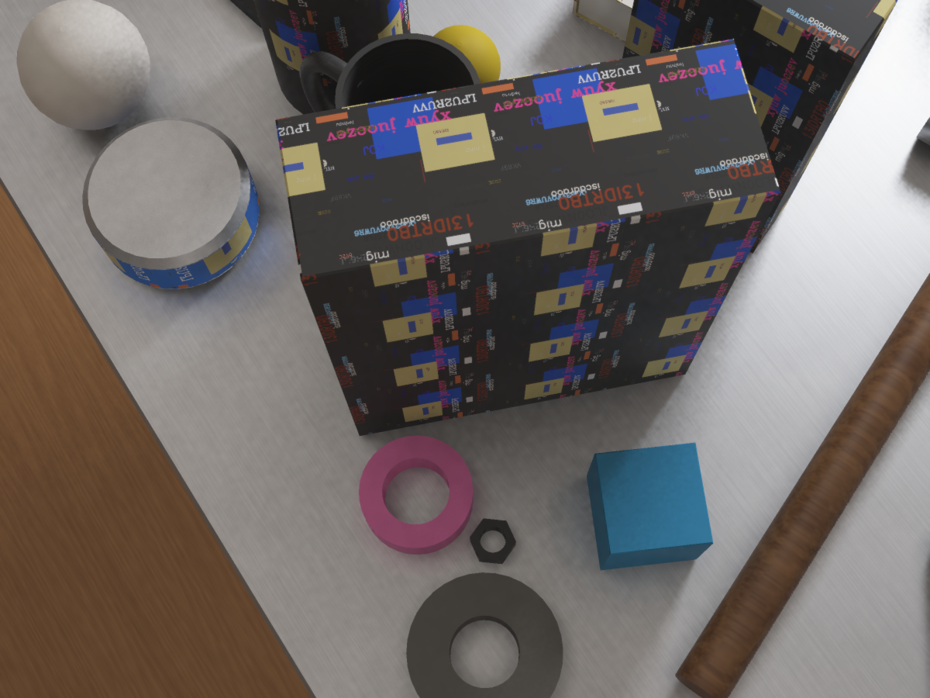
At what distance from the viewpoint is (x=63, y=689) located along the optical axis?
1304 millimetres

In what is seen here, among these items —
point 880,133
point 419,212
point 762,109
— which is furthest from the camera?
point 880,133

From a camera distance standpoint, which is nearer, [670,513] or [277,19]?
[670,513]

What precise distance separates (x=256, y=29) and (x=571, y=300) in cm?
30.3

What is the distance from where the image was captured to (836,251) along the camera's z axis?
0.630 meters

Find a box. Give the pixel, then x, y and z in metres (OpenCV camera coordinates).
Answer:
(526, 231), at (0.021, -0.040, 0.410)

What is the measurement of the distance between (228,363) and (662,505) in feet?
0.754

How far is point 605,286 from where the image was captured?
0.468 meters

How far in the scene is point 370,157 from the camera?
0.420 meters

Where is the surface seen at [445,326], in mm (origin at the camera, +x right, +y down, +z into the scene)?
(-8, -9, 476)

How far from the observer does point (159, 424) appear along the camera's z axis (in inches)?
23.80

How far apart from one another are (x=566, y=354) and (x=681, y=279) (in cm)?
8.1

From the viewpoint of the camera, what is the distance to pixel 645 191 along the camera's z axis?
414mm

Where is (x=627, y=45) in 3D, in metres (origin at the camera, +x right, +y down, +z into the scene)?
(0.073, -0.136, 0.543)

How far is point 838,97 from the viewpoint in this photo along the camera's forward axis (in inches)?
19.42

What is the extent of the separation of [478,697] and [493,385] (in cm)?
14.1

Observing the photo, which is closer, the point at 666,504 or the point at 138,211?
the point at 666,504

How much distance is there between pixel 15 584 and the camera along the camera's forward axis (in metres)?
1.341
